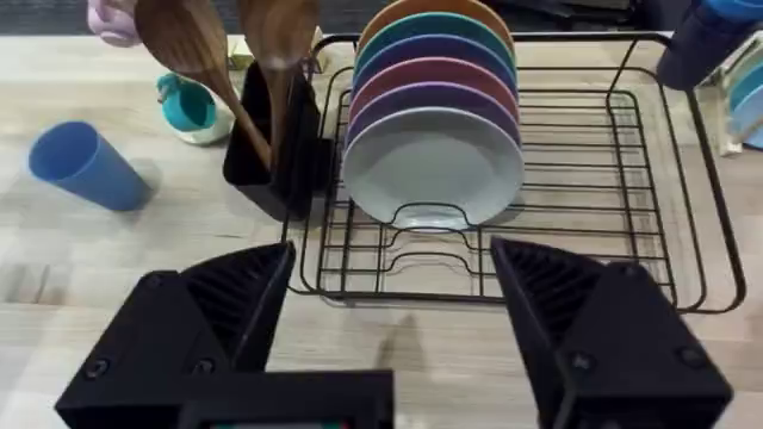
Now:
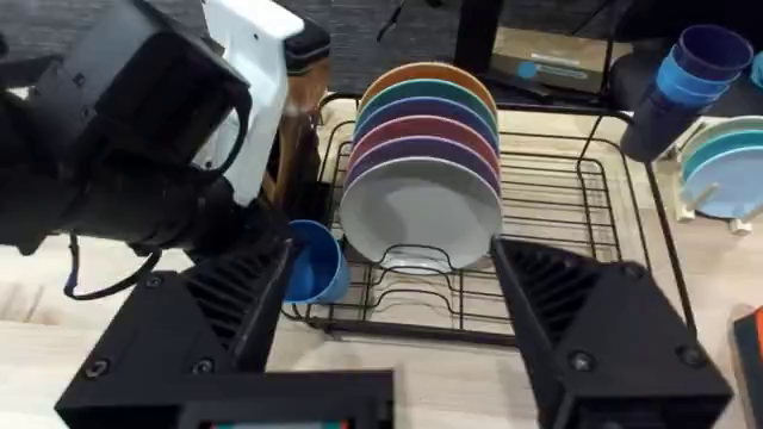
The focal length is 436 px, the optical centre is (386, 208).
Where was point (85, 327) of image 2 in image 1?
[93, 305]
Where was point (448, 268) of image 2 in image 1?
[465, 225]
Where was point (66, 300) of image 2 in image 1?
[72, 279]
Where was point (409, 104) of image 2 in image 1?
[414, 44]
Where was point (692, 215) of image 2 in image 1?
[738, 148]
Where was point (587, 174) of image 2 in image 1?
[618, 109]
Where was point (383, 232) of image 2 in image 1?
[392, 190]
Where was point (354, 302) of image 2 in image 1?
[367, 266]
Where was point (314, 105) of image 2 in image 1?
[303, 54]
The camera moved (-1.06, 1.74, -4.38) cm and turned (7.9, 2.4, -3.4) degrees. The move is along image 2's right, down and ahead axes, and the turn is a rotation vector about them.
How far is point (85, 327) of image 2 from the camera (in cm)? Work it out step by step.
In image 1: (93, 305)
Lens distortion: small
With the camera's turn undone = (93, 305) rotated by (-7.9, -2.4, 3.4) degrees = (46, 355)
Disparity in x = 46 - 85 = -39 px
Pixels from centre = 46 - 386 = -340 px
Depth = (focal length · move right - pixels from centre · move ahead) / disparity = (436 · (-1.06) - (-340) · (-4.38)) / (-39) = (-462.16 - 1489.2) / (-39) = -1951.36 / (-39) = 50.0 cm
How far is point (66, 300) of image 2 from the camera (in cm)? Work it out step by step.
In image 1: (72, 279)
Lens distortion: small
With the camera's turn undone = (72, 279) rotated by (-7.9, -2.4, 3.4) degrees = (27, 325)
Disparity in x = 27 - 66 = -39 px
Pixels from centre = 27 - 386 = -359 px
Depth = (focal length · move right - pixels from centre · move ahead) / disparity = (436 · (-1.06) - (-359) · (-4.38)) / (-39) = (-462.16 - 1572.42) / (-39) = -2034.58 / (-39) = 52.2 cm
